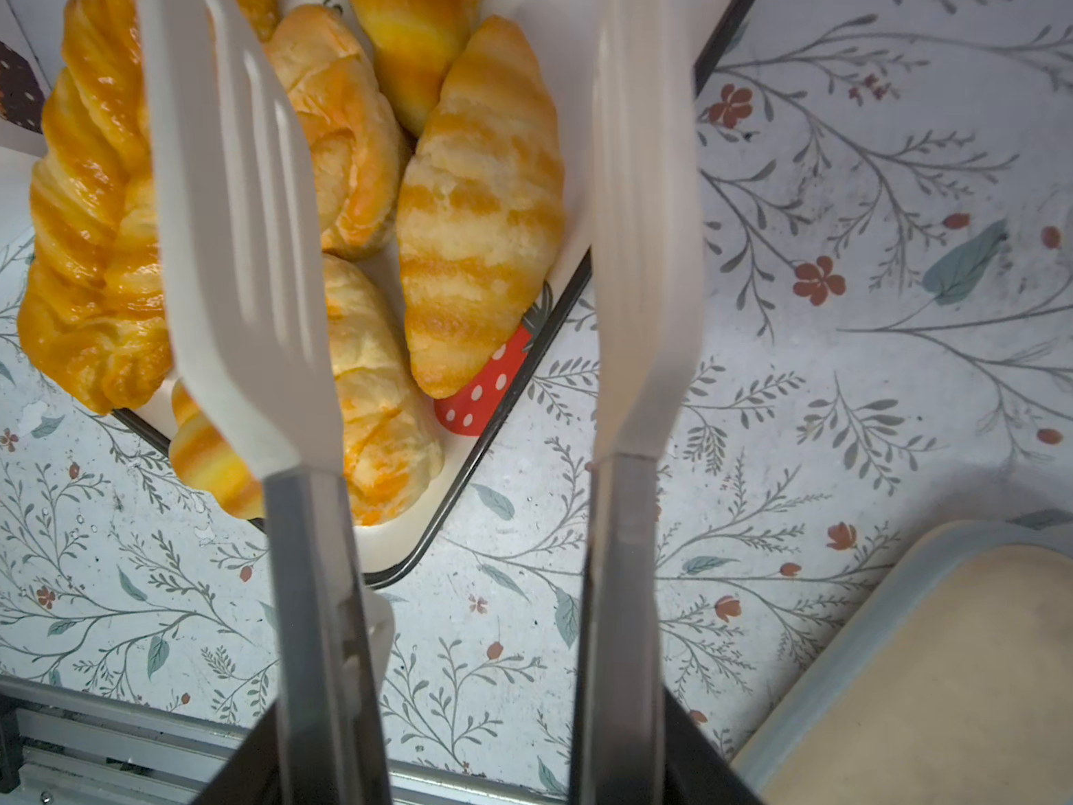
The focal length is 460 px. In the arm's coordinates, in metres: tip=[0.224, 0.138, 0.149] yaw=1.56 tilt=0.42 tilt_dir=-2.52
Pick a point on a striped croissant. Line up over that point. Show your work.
Striped croissant: at (479, 202)
Where the gripper would land: (543, 469)
Offset right in the image ≈ -0.019 m
Offset up in the image ≈ 0.106 m
Image right, in the arm's axes = (cos(yaw), sin(yaw)) = (cos(1.56), sin(1.56)) = (0.011, 1.000)
Image up, in the arm's axes = (-sin(yaw), cos(yaw)) = (-1.000, 0.011)
Move = offset right * image right + offset up * image up = -0.019 * (0.011, 1.000) + 0.106 * (-1.000, 0.011) = (-0.106, -0.018) m
Target = tip + move = (0.224, 0.138) + (-0.106, -0.018) = (0.118, 0.120) m
Distance to move = sqrt((-0.106)^2 + (-0.018)^2) = 0.108 m
Already lined up (within 0.02 m)? 0.108 >= 0.02, so no
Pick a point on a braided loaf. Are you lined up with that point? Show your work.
Braided loaf: at (85, 231)
Where the gripper would land: (543, 469)
Offset right in the image ≈ -0.220 m
Offset up in the image ≈ 0.109 m
Image right, in the arm's axes = (cos(yaw), sin(yaw)) = (cos(1.56), sin(1.56)) = (0.011, 1.000)
Image up, in the arm's axes = (-sin(yaw), cos(yaw)) = (-1.000, 0.011)
Move = offset right * image right + offset up * image up = -0.220 * (0.011, 1.000) + 0.109 * (-1.000, 0.011) = (-0.111, -0.219) m
Target = tip + move = (0.224, 0.138) + (-0.111, -0.219) = (0.113, -0.081) m
Distance to move = sqrt((-0.111)^2 + (-0.219)^2) = 0.246 m
Lined up (within 0.02 m)? 0.246 >= 0.02, so no
